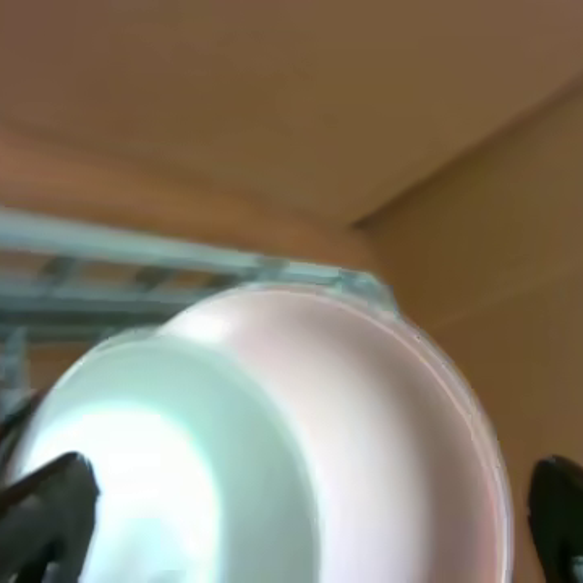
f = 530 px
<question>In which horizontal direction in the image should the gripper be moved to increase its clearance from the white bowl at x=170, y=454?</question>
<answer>right</answer>
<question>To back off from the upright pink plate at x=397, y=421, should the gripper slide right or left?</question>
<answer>left</answer>
